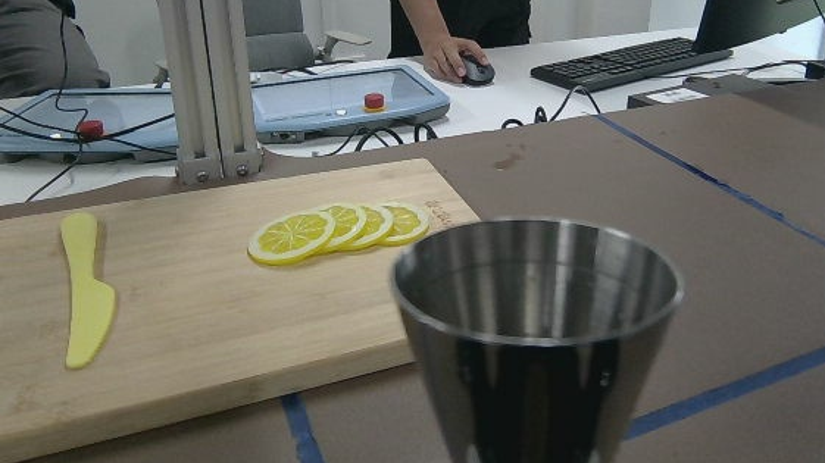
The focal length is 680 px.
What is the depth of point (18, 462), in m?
0.312
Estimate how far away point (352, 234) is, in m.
0.461
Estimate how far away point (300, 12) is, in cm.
215.2
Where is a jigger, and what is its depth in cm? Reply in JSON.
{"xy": [534, 319], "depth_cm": 14.4}
